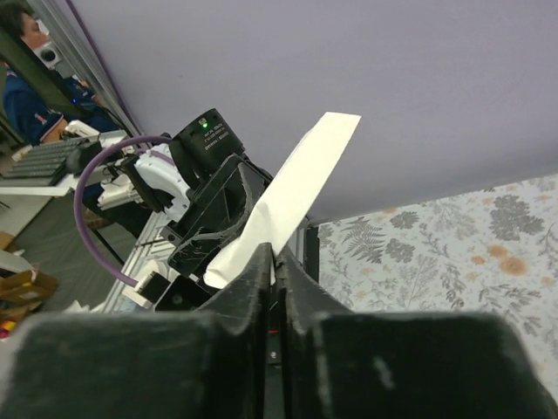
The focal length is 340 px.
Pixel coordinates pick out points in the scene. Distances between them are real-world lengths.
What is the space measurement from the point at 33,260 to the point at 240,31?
3.540 m

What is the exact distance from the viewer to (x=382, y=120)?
0.737 meters

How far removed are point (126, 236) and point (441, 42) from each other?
2673 mm

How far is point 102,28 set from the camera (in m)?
0.662

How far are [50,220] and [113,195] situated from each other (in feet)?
10.208

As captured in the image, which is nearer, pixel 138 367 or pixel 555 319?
pixel 138 367

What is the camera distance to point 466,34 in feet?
2.020

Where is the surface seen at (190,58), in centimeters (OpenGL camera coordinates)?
(-17.6, 30.8, -68.5)

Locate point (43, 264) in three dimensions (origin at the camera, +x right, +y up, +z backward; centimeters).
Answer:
(-214.2, -49.4, -309.1)

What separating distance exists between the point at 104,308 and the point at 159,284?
0.764 metres

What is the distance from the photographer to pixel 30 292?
8.444 feet

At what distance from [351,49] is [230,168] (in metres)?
0.516

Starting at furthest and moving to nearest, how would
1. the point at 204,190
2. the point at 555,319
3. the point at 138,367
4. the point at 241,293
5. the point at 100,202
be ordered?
the point at 100,202 > the point at 555,319 > the point at 204,190 > the point at 241,293 > the point at 138,367

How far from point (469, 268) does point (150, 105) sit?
2.416 feet

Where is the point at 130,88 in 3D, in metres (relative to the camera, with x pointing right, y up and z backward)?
(-0.321, 0.266, -0.739)

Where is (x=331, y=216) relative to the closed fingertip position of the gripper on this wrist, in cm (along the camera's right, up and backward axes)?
(14.9, 0.3, -77.6)

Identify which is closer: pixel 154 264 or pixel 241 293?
pixel 241 293

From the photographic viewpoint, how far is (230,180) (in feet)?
0.816

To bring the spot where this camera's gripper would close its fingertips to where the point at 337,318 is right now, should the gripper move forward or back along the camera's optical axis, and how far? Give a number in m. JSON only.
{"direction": "back", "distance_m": 0.115}

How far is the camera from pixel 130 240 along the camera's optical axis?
106.40 inches

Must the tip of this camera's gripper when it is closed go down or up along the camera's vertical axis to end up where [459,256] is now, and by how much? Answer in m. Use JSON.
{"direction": "down", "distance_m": 0.069}

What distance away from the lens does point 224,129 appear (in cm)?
33.4

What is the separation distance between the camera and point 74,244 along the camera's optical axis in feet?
10.382

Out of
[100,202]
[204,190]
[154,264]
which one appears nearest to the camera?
[204,190]

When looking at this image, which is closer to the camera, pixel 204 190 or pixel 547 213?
pixel 204 190

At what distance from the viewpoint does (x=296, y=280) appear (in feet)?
0.330

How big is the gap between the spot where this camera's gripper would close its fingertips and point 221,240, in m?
0.071
